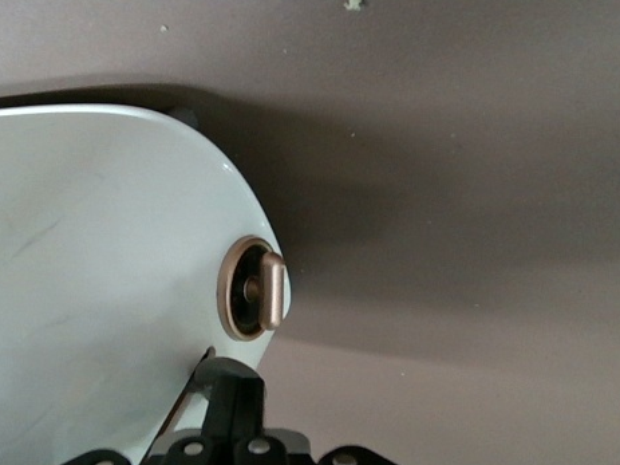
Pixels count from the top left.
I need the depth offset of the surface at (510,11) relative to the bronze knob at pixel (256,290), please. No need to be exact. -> about -5 cm
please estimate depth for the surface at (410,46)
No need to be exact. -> about 15 cm
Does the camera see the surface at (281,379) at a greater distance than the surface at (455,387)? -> yep
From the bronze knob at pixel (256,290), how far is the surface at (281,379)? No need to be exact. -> about 16 cm
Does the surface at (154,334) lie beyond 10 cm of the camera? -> yep
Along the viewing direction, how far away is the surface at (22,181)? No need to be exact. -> about 16 cm
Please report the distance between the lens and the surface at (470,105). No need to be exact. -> about 16 cm
